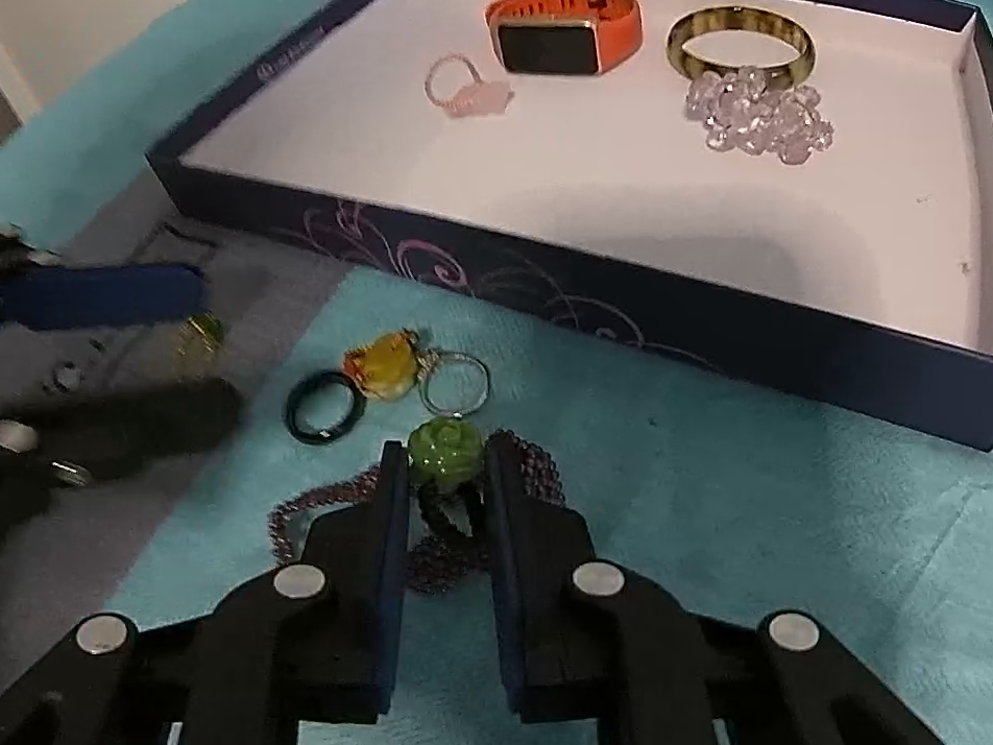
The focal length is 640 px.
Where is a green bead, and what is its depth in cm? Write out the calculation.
Pixel: (446, 449)
Endpoints: (408, 452), (483, 452)
Size in the image = 483 − 408 = 75 px
Real size ≈ 1.4 cm
Depth = focal length × real size ÷ size in the image = 640 × 1.4 ÷ 75 = 11.9 cm
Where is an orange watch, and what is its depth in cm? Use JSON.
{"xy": [556, 30], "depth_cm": 23.2}
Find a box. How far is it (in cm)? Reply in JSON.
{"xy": [875, 280], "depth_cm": 14.5}
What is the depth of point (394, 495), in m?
0.103
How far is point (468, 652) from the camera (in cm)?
11.8
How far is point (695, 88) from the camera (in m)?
0.202
